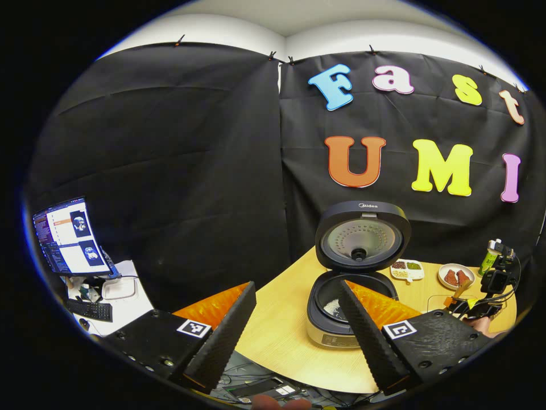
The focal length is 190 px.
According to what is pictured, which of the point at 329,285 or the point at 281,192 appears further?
the point at 281,192

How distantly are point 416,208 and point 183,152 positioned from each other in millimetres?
1126

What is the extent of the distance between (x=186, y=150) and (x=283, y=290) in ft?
2.473

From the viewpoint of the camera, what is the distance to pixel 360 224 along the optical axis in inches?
13.73

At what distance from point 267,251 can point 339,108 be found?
101.0 centimetres

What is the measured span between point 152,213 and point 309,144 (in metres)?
0.878

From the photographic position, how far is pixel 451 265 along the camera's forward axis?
1.441 feet

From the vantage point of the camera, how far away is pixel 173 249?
29.66 inches

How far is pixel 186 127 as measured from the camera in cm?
68.5

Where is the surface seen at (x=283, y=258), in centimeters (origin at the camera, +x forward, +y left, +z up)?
(113.7, -6.1, -39.4)

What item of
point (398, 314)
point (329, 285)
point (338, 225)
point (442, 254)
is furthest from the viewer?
point (442, 254)

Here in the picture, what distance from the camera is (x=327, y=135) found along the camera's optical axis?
86.7 cm

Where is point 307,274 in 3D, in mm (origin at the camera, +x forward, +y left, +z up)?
(646, -125, -304)

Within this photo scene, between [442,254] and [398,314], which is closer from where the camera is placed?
[398,314]

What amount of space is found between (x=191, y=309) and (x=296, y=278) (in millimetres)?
603

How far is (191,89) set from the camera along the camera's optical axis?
2.059ft

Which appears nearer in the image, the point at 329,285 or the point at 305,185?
the point at 329,285

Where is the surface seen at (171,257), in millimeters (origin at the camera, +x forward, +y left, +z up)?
(750, 504, -280)

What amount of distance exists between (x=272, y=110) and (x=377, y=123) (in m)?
0.578

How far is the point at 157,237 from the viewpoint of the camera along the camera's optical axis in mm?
705

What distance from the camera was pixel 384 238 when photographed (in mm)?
355

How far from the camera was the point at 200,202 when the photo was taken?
805mm

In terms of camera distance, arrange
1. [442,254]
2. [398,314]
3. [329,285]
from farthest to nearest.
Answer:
1. [442,254]
2. [329,285]
3. [398,314]
